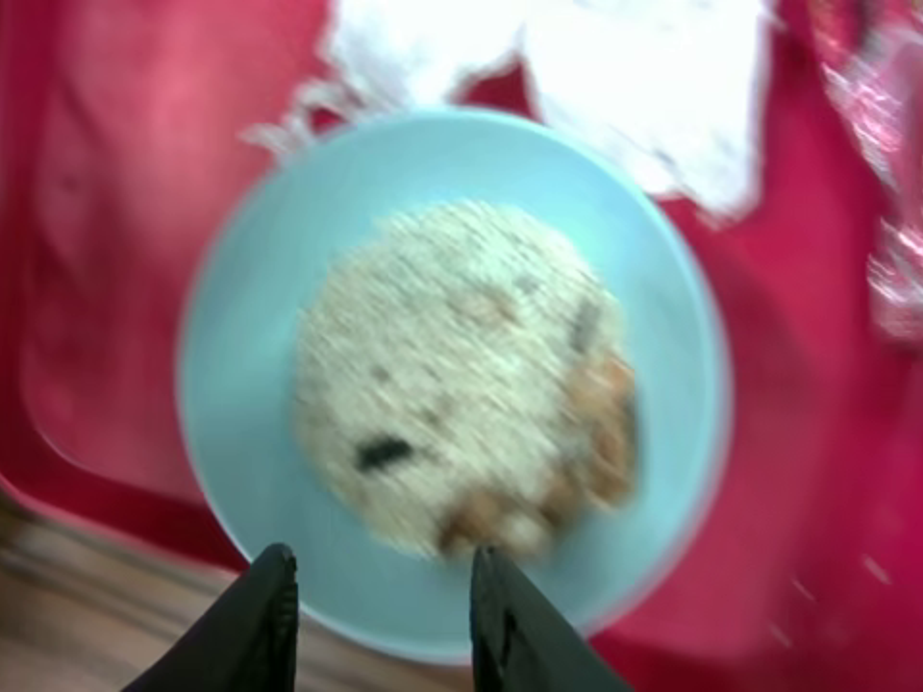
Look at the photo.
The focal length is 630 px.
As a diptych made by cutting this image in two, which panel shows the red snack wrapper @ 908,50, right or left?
right
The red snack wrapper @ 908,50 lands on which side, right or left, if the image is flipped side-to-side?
left
